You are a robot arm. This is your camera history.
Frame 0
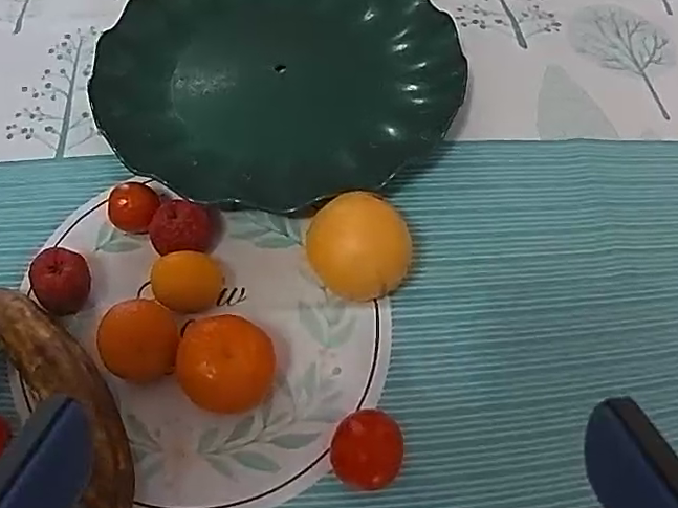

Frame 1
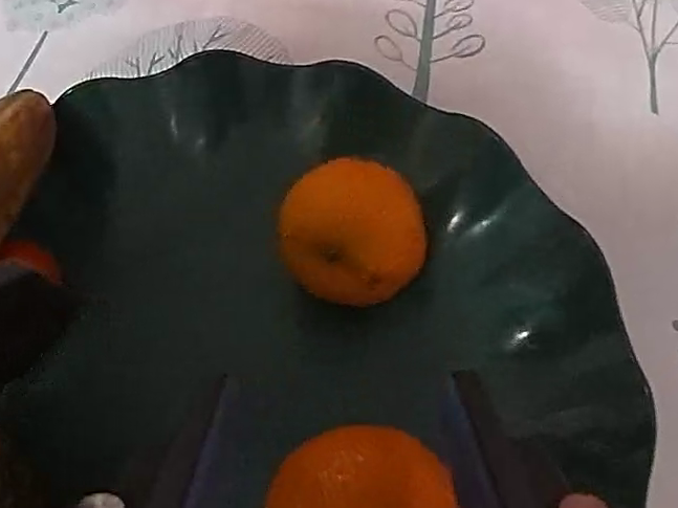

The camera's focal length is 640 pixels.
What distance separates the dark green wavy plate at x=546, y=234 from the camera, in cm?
About 17.2 centimeters

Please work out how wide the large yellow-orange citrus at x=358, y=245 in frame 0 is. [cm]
About 5.1 centimeters

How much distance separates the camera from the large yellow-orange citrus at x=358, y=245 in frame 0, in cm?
About 30.1 centimeters

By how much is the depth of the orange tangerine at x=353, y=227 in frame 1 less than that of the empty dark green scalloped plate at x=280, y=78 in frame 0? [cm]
24.2 centimeters

